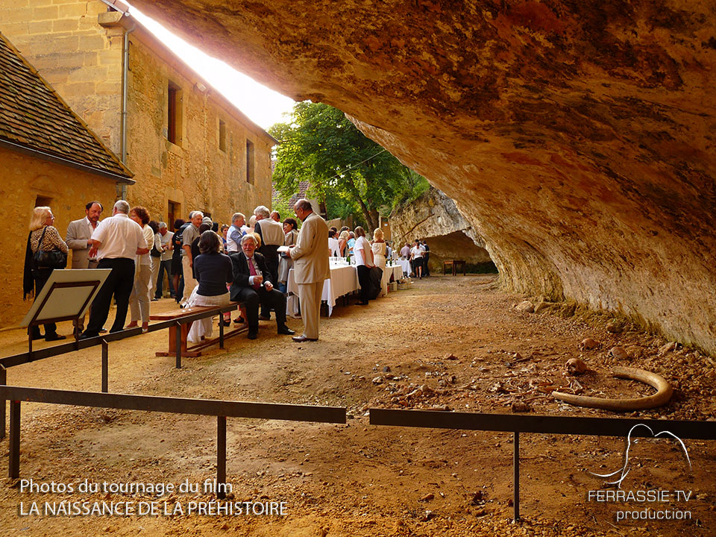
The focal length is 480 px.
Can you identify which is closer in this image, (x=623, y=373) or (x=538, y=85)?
(x=538, y=85)

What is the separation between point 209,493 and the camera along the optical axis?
7.84 feet

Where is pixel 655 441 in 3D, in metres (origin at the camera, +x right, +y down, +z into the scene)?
(1.81, 1.06, 2.93)

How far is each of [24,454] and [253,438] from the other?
4.35 feet

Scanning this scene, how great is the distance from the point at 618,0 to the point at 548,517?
220 cm

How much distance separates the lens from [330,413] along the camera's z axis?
6.89ft

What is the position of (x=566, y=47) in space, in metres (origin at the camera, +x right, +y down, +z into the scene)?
(0.97, -1.03, 2.24)

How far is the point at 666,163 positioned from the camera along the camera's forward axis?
2.99m

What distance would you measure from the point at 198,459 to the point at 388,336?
13.2 feet

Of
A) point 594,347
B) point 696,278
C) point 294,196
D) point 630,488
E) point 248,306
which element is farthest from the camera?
point 294,196

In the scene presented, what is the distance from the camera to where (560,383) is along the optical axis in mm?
4078

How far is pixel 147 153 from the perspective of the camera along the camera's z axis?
38.9ft

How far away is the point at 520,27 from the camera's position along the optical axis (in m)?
2.25

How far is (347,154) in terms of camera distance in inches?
892

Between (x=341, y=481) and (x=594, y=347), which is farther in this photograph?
(x=594, y=347)

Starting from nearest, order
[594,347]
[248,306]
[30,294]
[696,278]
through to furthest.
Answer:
[696,278], [594,347], [248,306], [30,294]

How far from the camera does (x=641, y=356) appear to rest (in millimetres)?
4703

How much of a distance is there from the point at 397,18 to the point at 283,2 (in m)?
0.63

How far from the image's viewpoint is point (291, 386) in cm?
429

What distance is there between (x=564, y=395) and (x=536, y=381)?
50 centimetres

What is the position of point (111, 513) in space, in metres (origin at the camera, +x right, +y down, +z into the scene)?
(-1.14, 1.14, 2.23)

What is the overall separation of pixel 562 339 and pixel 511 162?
269 centimetres

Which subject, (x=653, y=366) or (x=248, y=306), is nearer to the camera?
(x=653, y=366)
